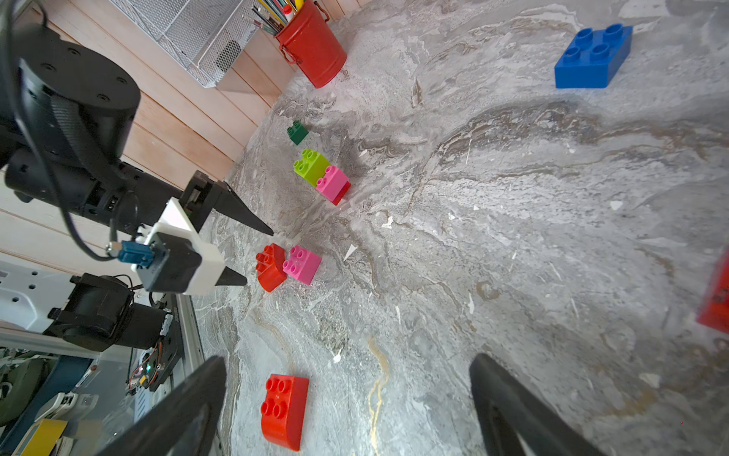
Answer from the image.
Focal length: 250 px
**Question:** Suppose a calibration error shifted a marker from the lime green brick at 310,167 to the blue brick at 590,60. In which direction is the shift, right or left?
**Answer:** right

**Question:** A hand sweeping in sideways from the left side of the frame would come level with which one first, the blue brick at 590,60 or the lime green brick at 310,167?
**Answer:** the lime green brick

